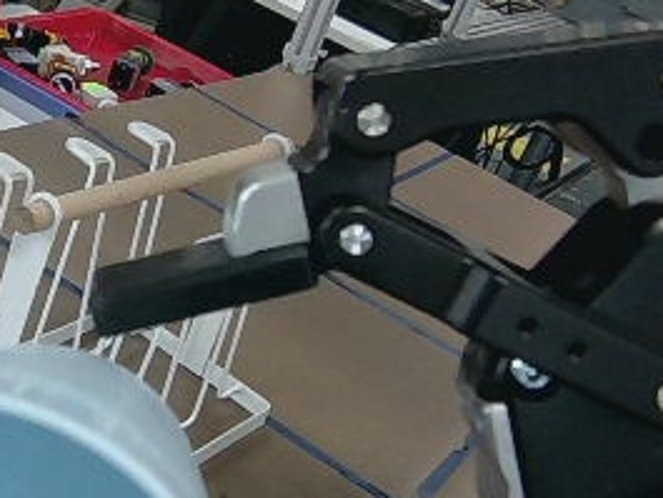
Please tell me the depth of pixel (18, 319) as seen from the camera.
a: 26.1 cm
b: 52.6 cm
Answer: b
Given pixel (298, 411) and pixel (233, 216), return the one closer to the camera.
a: pixel (233, 216)
b: pixel (298, 411)
Answer: a
Which is the closer of the two, pixel (88, 384) or pixel (96, 96)?
a: pixel (96, 96)
b: pixel (88, 384)
Answer: b
Compute the depth of pixel (599, 284) in camera coordinates.
a: 40.0 cm
b: 4.8 cm
c: 9.8 cm
d: 19.8 cm
Answer: d
Based on this photo, what's the distance between pixel (461, 241) and pixel (18, 319)?
a: 37.3 cm
b: 72.0 cm
Answer: a
the depth at pixel (461, 241)?
a: 81.5 cm
b: 50.4 cm
c: 31.1 cm
d: 19.3 cm
Answer: d
